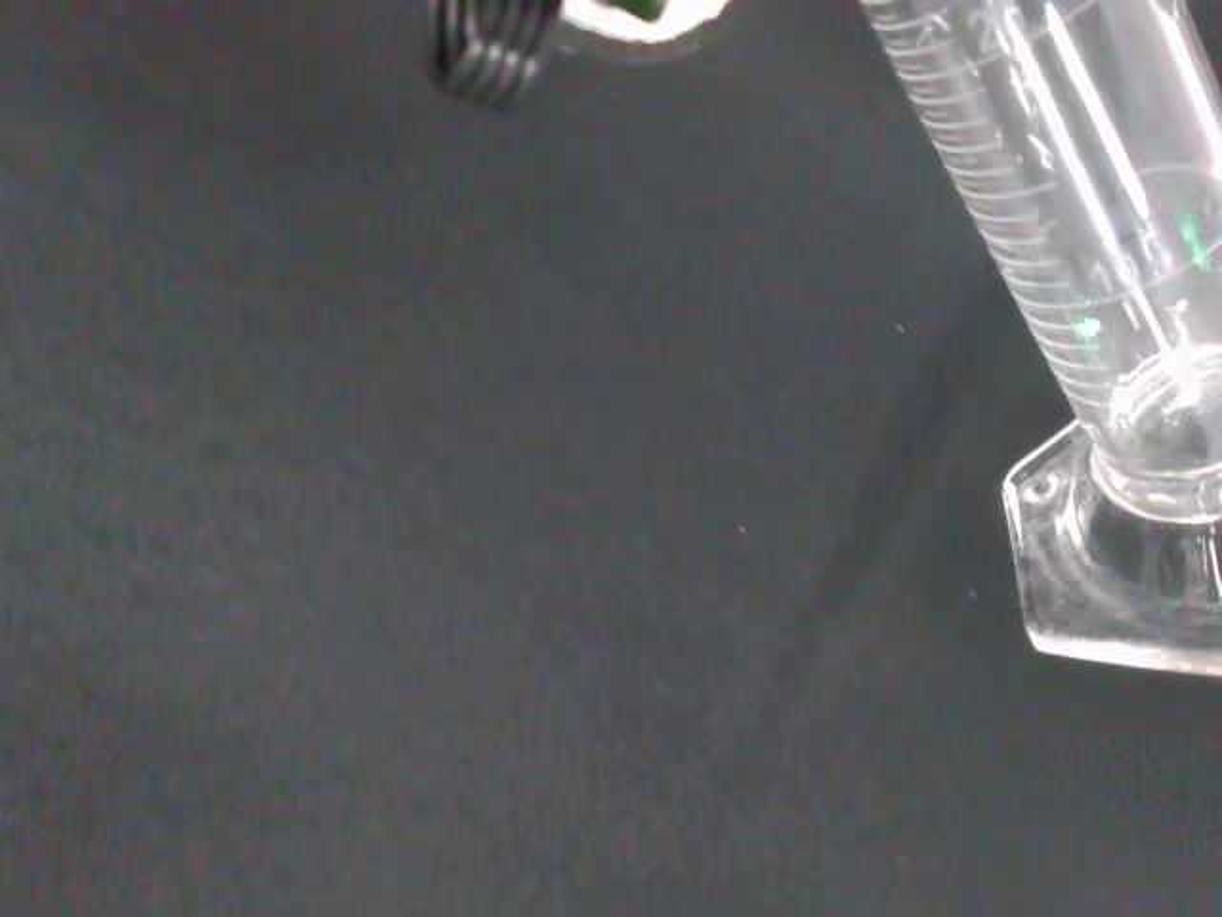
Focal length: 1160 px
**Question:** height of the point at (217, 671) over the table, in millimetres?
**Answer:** Its height is 0mm.

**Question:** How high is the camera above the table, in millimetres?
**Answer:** The camera is at 264mm.

